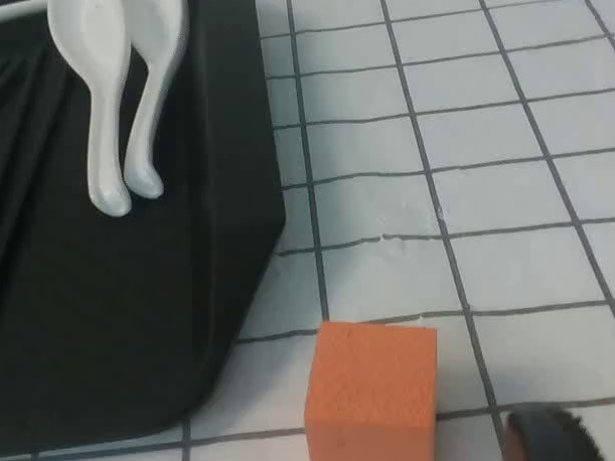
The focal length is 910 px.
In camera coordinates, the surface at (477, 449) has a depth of 25.3 cm.
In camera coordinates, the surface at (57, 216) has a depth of 33.3 cm.
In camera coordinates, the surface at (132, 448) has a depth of 26.1 cm.
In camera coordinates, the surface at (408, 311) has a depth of 29.2 cm.
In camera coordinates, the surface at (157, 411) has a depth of 26.0 cm.
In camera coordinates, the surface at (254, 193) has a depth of 30.5 cm.
